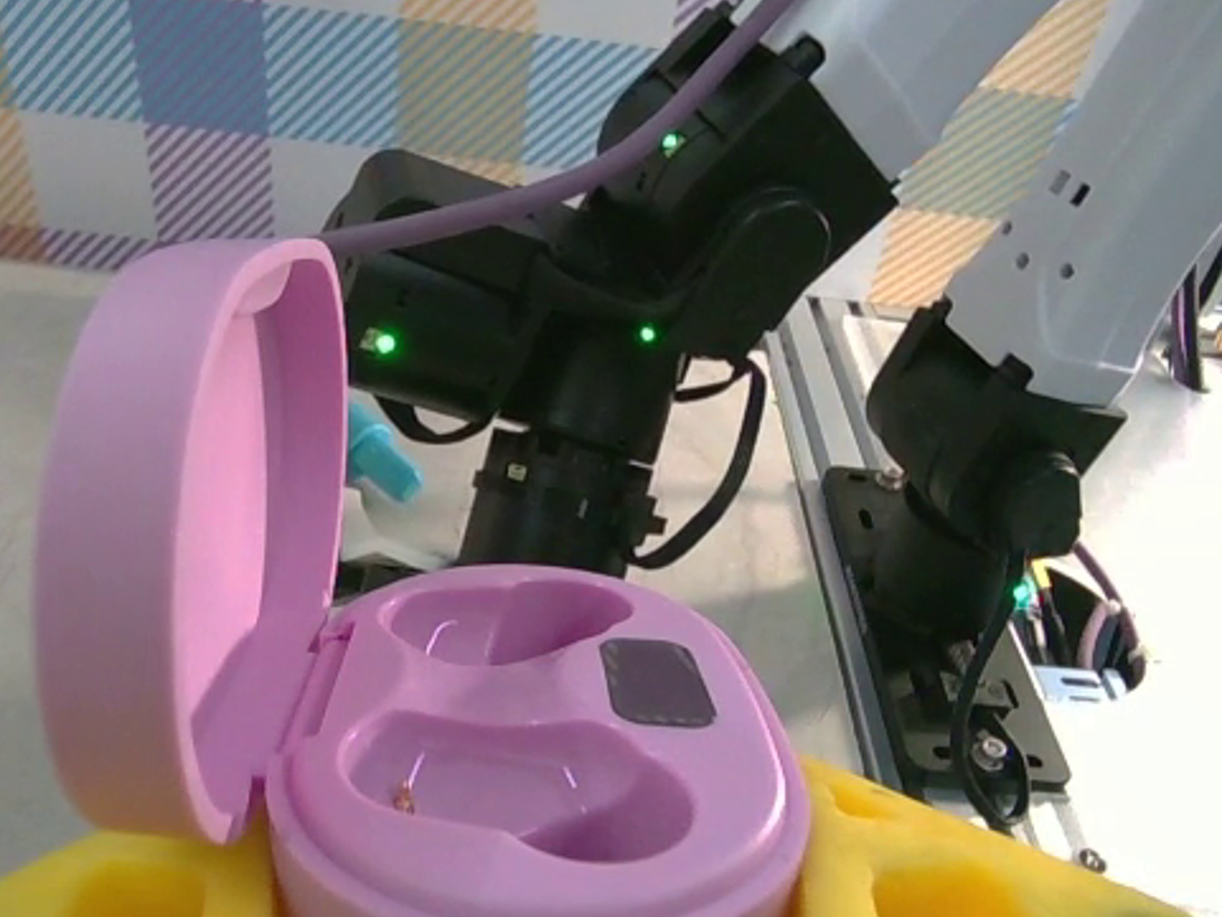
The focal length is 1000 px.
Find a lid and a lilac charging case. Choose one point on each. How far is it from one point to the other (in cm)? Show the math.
Lid: at (194, 471), depth: about 6.1 cm
Lilac charging case: at (522, 773), depth: about 7.7 cm
Gap across the image: about 3.1 cm
Depth gap = 7.7 - 6.1 = 1.6 cm
Straight-line distance = sqrt(gap across the image^2 + depth gap^2) = sqrt(3.1^2 + 1.6^2) = 3.5 cm
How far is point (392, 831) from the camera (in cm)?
6.6
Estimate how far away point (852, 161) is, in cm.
27.5
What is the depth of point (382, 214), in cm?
26.8
